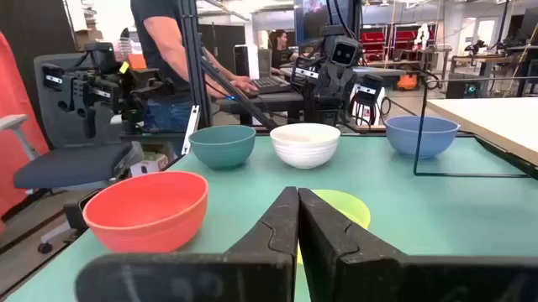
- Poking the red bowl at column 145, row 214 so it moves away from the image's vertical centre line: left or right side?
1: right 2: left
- 1
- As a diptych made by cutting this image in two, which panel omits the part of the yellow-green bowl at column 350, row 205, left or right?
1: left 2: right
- 1
